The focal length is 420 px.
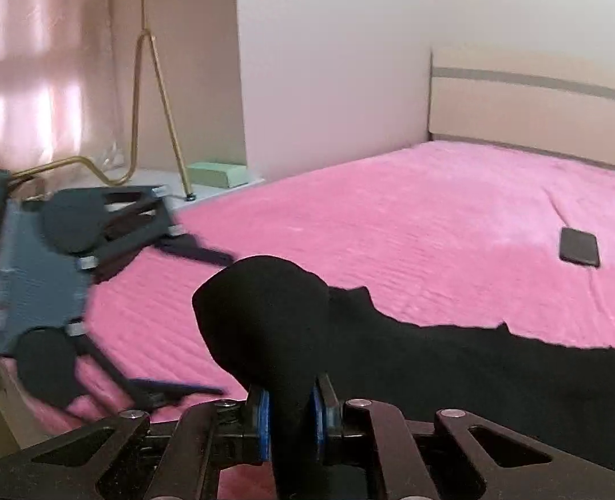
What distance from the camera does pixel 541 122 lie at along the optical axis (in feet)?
5.088

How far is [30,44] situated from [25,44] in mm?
19

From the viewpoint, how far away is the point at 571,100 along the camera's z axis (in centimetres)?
143.8

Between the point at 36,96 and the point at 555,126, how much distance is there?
1.944 metres

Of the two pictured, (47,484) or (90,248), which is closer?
(47,484)

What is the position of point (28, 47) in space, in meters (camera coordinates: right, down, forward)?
(-0.881, -0.681, 1.047)

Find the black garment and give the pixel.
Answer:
[286,344]

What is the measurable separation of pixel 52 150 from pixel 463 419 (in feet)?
4.908

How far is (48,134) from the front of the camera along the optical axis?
1.201 m

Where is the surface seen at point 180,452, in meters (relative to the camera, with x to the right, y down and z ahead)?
(-0.024, 0.037, 0.071)

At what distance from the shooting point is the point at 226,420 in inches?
3.66

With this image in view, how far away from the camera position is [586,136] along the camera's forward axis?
1439 mm

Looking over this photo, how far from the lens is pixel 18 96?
1092mm

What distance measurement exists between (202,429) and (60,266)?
18.9cm

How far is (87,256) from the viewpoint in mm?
234

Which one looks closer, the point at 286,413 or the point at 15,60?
the point at 286,413

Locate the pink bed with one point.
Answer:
(435, 229)

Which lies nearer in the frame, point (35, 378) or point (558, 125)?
point (35, 378)

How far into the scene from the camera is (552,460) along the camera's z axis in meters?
0.065
